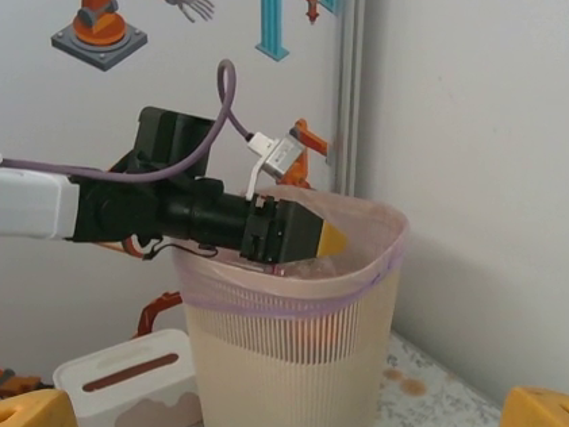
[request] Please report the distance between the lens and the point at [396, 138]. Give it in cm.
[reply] 93.4 cm.
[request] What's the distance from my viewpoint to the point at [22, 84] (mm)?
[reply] 680 mm.
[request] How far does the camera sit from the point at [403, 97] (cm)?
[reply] 90.4 cm.
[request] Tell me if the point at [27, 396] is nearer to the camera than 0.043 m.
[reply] No.
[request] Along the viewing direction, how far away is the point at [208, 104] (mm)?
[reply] 822 mm.
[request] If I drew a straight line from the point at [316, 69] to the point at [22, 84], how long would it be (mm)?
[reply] 455 mm.
